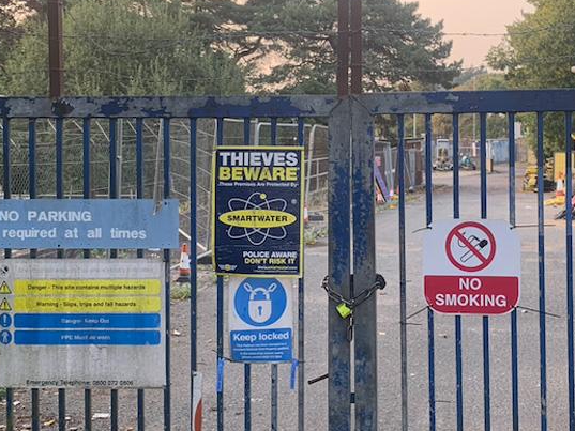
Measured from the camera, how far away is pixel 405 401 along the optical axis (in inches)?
168

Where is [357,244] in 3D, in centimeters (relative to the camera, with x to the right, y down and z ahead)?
(32, 13, 433)

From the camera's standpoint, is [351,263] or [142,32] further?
[142,32]

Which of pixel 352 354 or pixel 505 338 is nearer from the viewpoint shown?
pixel 352 354

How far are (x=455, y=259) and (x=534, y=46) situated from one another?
39.7 meters

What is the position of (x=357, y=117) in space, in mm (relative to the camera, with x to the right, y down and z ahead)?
(322, -454, 4283)

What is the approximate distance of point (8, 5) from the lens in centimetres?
3450

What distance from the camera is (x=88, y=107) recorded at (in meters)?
4.52

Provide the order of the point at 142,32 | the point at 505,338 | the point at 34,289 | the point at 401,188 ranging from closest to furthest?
the point at 401,188
the point at 34,289
the point at 505,338
the point at 142,32

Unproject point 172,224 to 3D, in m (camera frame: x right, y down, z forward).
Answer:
(-0.53, 0.04, 4.42)

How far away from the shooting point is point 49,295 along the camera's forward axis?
4.60 meters

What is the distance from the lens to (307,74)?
125ft

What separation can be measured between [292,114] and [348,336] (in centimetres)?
106

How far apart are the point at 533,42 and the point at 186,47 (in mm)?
18392

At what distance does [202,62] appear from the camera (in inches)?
1215

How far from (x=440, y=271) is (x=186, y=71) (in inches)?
1063

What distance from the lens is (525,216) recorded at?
22806 millimetres

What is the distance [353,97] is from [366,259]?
2.46ft

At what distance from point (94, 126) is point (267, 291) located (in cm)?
1247

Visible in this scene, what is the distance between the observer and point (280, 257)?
4327mm

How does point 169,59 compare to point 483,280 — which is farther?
point 169,59

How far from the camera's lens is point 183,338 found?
9.40 metres

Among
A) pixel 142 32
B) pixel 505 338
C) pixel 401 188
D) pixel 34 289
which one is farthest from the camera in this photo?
pixel 142 32
